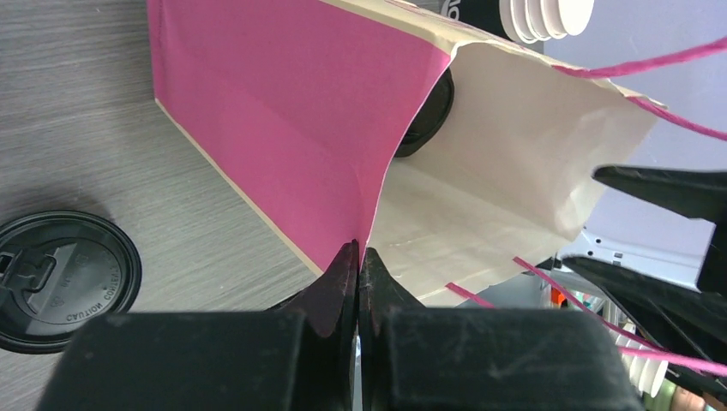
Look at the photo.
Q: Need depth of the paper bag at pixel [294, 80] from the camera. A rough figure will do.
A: 15 centimetres
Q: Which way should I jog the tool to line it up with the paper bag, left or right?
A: left
